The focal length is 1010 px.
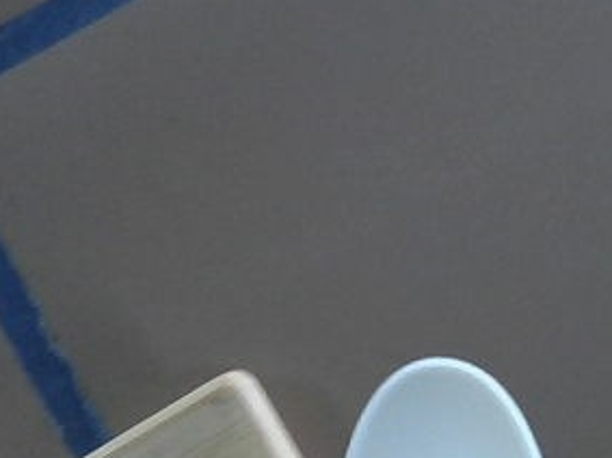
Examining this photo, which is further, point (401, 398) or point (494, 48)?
point (494, 48)

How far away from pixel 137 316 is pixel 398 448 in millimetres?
93

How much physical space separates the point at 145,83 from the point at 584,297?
115mm

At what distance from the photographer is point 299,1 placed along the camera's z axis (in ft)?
0.798

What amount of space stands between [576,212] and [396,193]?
0.043 m

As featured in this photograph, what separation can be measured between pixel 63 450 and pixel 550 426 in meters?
0.112

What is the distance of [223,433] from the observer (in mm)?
217

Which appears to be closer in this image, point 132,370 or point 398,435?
point 398,435

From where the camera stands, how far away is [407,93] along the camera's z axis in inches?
9.45

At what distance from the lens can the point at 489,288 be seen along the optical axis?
234 millimetres

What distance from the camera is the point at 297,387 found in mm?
232

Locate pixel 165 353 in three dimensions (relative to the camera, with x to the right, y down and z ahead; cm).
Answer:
(-3.2, 2.9, 23.4)

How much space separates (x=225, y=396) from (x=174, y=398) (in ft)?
0.041

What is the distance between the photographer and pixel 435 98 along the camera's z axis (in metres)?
0.240

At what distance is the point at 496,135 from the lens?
0.782 feet

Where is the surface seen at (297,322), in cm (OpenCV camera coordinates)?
(-0.2, 2.2, 23.4)

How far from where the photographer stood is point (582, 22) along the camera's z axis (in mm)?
241

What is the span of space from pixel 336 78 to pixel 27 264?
84mm

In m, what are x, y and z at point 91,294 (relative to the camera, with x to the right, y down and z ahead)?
(-0.049, 0.015, 0.236)

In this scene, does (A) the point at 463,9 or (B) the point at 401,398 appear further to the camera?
(A) the point at 463,9

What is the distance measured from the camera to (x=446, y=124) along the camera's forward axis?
23.9cm
